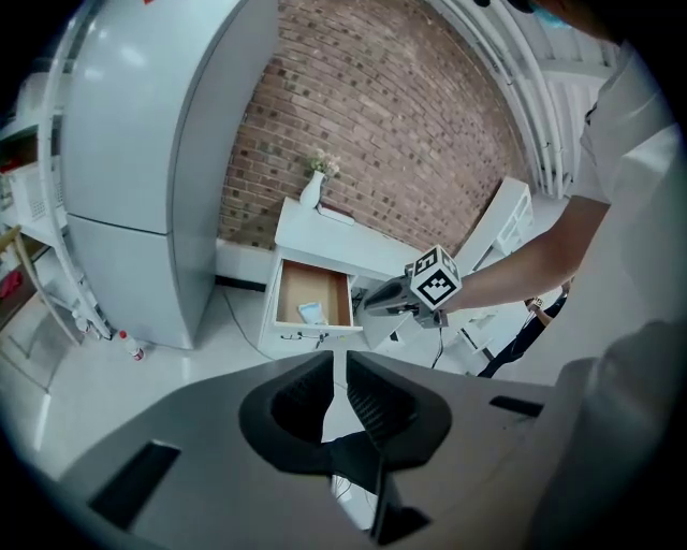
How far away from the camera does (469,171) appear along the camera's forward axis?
3.910 feet

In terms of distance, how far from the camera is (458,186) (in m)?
1.276

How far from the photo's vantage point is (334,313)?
28.67 inches

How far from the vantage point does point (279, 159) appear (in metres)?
0.808

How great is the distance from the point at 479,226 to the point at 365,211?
4.885 feet

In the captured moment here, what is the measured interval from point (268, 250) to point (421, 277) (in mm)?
1154

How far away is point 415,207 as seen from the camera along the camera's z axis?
130.8 centimetres

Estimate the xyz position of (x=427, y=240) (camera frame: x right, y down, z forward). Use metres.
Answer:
(0.871, -0.360, 1.597)

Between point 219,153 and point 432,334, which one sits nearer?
point 219,153

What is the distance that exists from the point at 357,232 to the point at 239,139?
2.982ft

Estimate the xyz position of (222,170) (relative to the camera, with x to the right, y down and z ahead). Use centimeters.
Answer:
(-63.1, -53.4, 63.0)

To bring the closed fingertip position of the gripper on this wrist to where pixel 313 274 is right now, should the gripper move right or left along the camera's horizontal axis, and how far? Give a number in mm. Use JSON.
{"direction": "left", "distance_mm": 163}

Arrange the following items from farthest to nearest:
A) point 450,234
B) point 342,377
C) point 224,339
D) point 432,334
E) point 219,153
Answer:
1. point 432,334
2. point 450,234
3. point 342,377
4. point 224,339
5. point 219,153

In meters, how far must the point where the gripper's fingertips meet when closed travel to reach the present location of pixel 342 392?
1.108

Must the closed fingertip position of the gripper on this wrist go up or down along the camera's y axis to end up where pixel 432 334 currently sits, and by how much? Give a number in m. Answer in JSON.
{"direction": "down", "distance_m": 0.782}

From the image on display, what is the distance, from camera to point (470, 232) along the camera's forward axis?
1.684 meters

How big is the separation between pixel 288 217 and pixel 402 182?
37.35 inches

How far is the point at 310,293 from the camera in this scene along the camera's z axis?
725 mm

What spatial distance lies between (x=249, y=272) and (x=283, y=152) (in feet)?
2.922

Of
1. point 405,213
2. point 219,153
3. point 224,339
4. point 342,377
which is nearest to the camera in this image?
point 219,153

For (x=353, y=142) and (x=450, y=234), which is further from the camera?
(x=450, y=234)

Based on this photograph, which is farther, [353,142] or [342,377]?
[342,377]

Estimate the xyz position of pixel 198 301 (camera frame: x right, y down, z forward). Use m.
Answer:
(-0.829, 0.154, 0.720)

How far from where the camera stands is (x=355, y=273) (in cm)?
68.7

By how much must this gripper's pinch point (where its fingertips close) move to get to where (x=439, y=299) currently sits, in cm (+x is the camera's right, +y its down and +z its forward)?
(15.8, -0.9, 15.2)

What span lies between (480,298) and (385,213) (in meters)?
1.132

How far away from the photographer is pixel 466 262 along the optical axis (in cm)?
167.9
